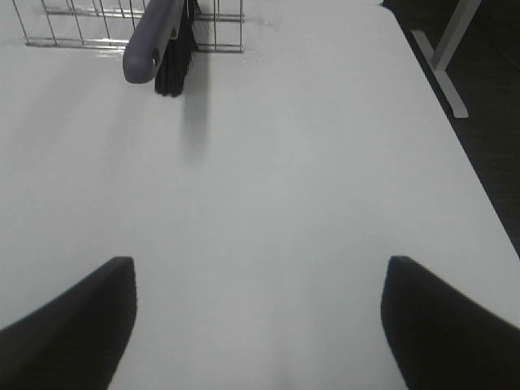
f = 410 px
Estimate how far the brush handle at (159, 23) sits to the left or right of the gripper tips. Report lengths in millimeters. Say it as you would aloud.
Answer:
ninety-two millimetres to the left
depth of the brush handle at (159, 23)
Report lengths in millimeters. Say it as you would aloud.
Answer:
four hundred three millimetres
The brush handle at (159, 23) relative to the end effector axis, up/down, as seen from the wrist camera (millimeters)? Say it as you would aloud.
Answer:
seventy-three millimetres up
